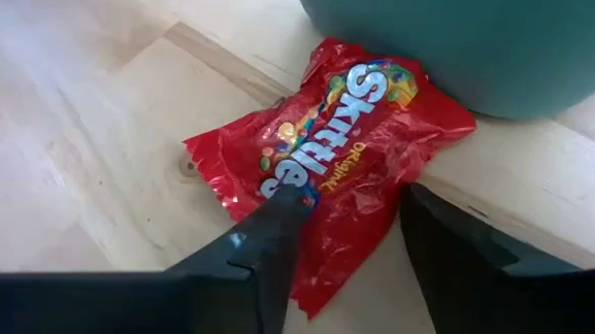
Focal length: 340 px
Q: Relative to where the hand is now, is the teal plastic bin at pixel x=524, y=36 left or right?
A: right
